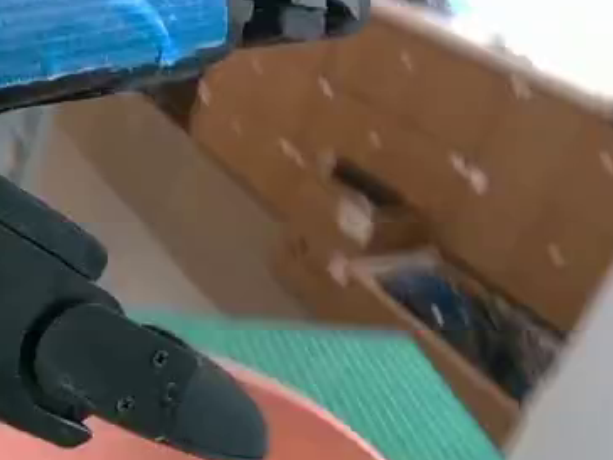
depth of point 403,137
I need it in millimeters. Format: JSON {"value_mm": 1995}
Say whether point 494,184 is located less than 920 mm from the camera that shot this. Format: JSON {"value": false}
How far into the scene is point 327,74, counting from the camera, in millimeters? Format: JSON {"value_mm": 2178}
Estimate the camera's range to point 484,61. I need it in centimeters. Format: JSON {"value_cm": 179.9}
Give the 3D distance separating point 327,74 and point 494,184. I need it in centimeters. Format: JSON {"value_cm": 68.5}
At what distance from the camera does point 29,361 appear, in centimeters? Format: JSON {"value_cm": 9.5}
